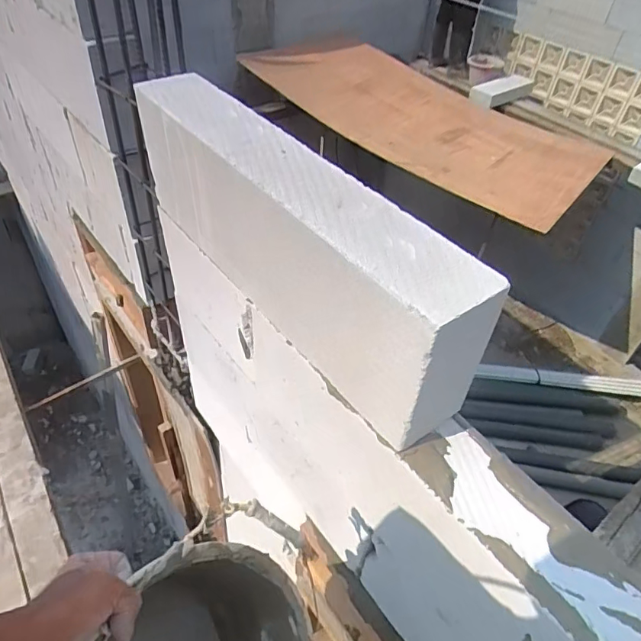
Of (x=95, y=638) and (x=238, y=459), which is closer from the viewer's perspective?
(x=95, y=638)

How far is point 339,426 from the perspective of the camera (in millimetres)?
826

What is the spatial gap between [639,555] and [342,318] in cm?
163.4

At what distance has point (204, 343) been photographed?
3.559 ft

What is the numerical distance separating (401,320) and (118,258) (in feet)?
3.85

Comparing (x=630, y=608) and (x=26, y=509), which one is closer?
(x=630, y=608)

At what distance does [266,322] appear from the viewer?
2.323 ft

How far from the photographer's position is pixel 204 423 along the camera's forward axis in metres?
1.31

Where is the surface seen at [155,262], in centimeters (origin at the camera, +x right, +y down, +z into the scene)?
(-38.9, -13.8, 118.4)

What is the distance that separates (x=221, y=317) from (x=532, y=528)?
585mm

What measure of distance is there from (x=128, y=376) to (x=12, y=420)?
1.490ft

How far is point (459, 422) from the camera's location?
595 mm

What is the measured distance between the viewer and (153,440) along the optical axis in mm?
2451

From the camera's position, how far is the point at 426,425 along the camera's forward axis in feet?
1.84

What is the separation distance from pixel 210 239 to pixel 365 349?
360 mm

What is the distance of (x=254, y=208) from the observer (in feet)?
2.02

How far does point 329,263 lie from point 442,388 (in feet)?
0.58

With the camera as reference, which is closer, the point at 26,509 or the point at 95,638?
the point at 95,638

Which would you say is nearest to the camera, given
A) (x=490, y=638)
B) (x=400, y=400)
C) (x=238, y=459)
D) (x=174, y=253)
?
(x=400, y=400)

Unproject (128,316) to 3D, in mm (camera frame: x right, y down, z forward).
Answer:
(-606, -13, 1587)

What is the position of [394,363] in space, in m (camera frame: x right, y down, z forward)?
(0.072, 0.042, 0.493)

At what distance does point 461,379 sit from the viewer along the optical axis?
0.53 meters

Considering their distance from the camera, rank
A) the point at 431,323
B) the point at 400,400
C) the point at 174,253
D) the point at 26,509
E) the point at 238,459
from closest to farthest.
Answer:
1. the point at 431,323
2. the point at 400,400
3. the point at 174,253
4. the point at 238,459
5. the point at 26,509
